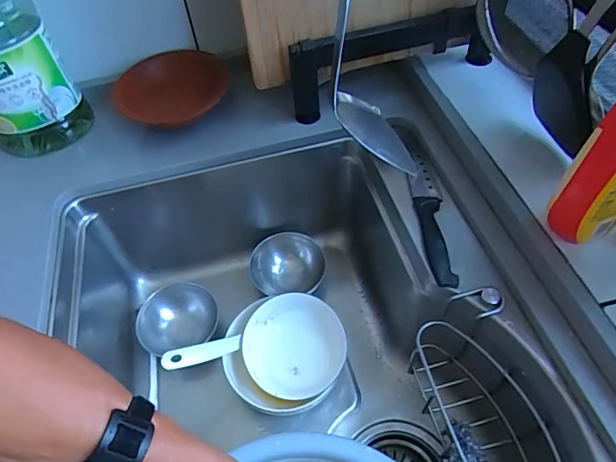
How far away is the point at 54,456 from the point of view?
0.314 m

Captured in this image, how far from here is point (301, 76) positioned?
1.803 feet

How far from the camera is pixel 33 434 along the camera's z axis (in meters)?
0.298

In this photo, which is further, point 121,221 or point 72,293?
point 121,221

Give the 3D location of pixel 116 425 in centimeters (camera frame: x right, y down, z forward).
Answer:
(-14.3, 14.5, 32.9)

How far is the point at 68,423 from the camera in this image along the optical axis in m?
0.309

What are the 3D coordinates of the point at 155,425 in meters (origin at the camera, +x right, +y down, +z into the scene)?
(-0.120, 0.153, 0.349)

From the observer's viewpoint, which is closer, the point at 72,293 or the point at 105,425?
the point at 105,425

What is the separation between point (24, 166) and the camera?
0.641 meters

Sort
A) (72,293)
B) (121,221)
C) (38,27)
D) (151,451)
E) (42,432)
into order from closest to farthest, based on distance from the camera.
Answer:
1. (42,432)
2. (151,451)
3. (38,27)
4. (72,293)
5. (121,221)

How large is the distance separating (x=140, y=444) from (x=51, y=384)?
0.079 meters

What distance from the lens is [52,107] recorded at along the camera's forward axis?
21.71 inches

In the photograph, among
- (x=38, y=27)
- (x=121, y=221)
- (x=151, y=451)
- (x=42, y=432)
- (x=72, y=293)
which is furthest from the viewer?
(x=121, y=221)

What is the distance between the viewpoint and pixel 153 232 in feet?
2.438

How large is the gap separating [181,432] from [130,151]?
1.334 feet

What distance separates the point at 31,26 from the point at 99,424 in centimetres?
45.2

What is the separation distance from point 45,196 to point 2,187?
0.059 metres

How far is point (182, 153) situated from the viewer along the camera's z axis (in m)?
0.592

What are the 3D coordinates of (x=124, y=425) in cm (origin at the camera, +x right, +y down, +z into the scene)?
(-13.8, 14.6, 33.2)

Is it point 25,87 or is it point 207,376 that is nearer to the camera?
point 25,87

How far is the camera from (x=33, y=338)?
320mm

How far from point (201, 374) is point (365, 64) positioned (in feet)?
1.522

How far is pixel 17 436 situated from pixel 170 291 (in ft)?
1.144
